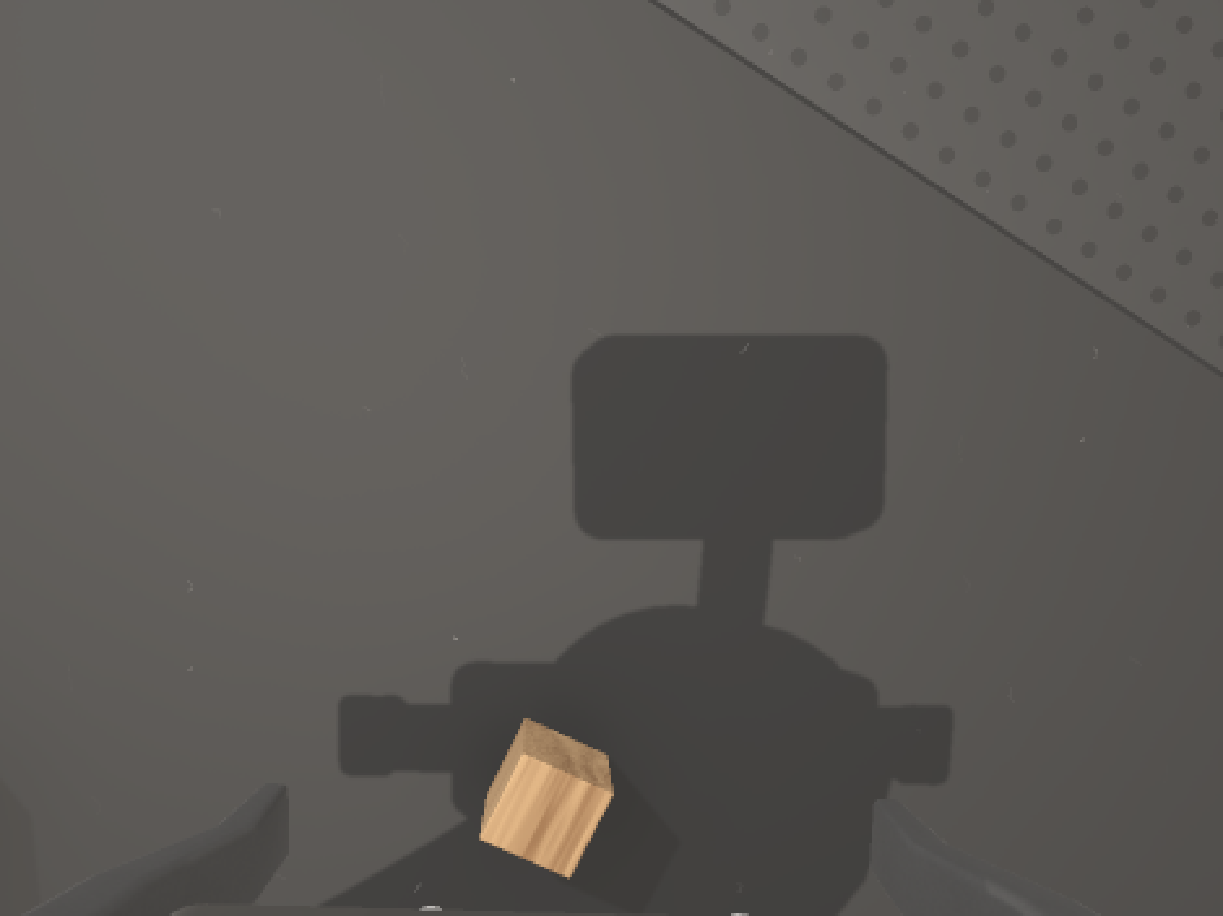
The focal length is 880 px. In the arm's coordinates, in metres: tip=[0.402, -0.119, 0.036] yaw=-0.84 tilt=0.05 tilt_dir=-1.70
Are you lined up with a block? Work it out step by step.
Block: at (547, 800)
Going straight down, the gripper lands at: (570, 699)
Error right in the picture: about -0.006 m
Error up in the picture: about -0.015 m
Picture right, in the arm's axes = (cos(yaw), sin(yaw)) = (cos(-0.84), sin(-0.84)) = (0.667, -0.745)
Picture up, in the arm's axes = (-sin(yaw), cos(yaw)) = (0.745, 0.667)
Move = error right * picture right + error up * picture up = -0.006 * (0.667, -0.745) + (-0.015) * (0.745, 0.667) = (-0.015, -0.006) m
New position = tip + move = (0.402, -0.119) + (-0.015, -0.006) = (0.387, -0.125) m
Length of the move = sqrt((-0.015)^2 + (-0.006)^2) = 0.016 m
Lined up (within 0.02 m)? 0.016 < 0.02, so yes
